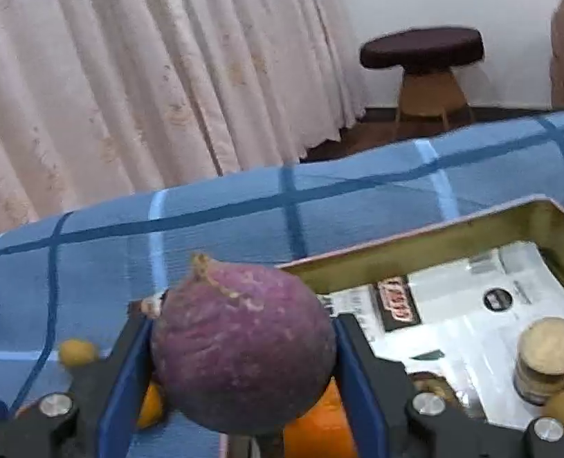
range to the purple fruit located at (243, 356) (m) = 0.09
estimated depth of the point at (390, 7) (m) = 2.14
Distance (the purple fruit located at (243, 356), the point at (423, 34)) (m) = 2.16
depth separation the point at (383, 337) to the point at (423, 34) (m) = 1.64
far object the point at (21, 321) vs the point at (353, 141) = point at (353, 141)
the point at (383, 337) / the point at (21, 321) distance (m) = 0.30
